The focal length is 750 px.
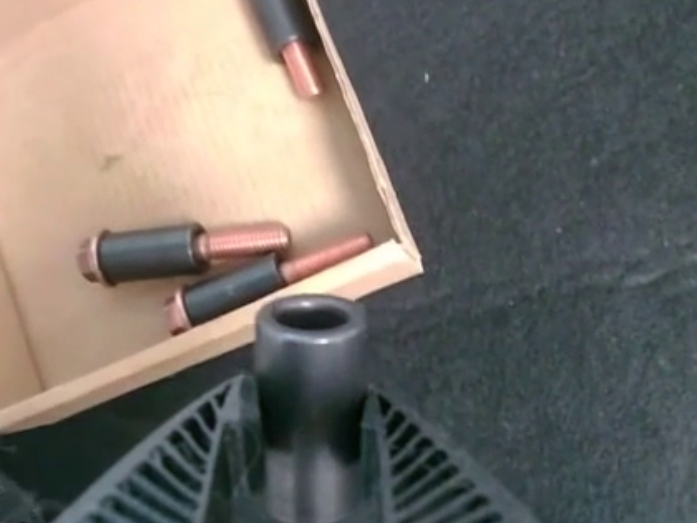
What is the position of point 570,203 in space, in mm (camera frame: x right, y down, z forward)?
(71, -19, 242)

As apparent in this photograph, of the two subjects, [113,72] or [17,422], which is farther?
[113,72]

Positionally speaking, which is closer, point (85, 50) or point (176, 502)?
point (176, 502)

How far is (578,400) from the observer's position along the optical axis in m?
0.232

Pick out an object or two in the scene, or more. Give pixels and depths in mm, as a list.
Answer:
- held sleeve (309, 455): 126 mm

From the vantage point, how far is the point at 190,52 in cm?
28.2

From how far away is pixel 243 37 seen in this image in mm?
277

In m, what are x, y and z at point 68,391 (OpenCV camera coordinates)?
(-0.089, 0.041, 0.237)

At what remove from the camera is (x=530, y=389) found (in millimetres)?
236

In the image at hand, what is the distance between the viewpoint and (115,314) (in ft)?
0.902

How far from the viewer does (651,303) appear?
232 millimetres

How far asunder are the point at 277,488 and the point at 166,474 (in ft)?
0.096

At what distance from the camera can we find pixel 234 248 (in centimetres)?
25.7

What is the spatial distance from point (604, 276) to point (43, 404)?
0.183 meters

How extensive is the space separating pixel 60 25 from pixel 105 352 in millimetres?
129

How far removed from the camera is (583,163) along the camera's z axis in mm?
243

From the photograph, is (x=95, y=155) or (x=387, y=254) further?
(x=95, y=155)

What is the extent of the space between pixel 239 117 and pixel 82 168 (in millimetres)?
65
